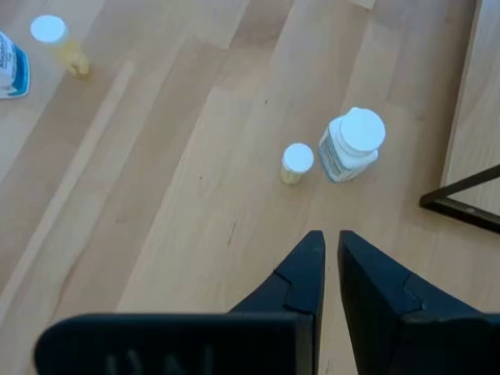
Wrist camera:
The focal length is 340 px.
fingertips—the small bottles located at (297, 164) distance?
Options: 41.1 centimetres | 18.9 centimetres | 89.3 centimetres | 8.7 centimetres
18.9 centimetres
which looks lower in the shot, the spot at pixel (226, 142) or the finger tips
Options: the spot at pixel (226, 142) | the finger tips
the finger tips
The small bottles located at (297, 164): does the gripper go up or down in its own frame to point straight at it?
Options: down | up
down
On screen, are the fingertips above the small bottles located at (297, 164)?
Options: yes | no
no
